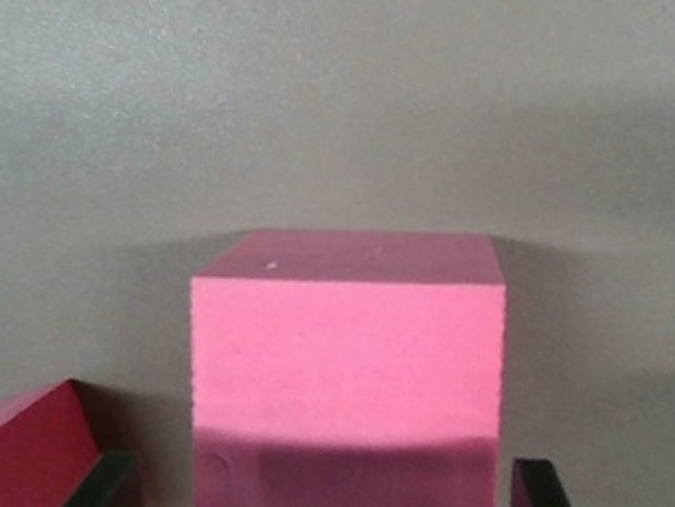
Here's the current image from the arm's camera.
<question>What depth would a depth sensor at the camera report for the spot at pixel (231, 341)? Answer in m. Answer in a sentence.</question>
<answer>I'd say 0.166 m.</answer>
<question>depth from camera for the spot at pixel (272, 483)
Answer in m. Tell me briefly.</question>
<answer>Looks like 0.169 m.</answer>
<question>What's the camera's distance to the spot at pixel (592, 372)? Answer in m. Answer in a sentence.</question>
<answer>It's about 0.216 m away.</answer>
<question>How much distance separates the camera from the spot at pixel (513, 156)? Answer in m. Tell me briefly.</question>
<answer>0.209 m, roughly.</answer>
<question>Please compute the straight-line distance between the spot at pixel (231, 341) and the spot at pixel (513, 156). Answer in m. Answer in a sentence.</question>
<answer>The distance is about 0.088 m.</answer>
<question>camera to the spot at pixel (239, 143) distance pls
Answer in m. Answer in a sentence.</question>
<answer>The camera is 0.218 m from the spot at pixel (239, 143).</answer>
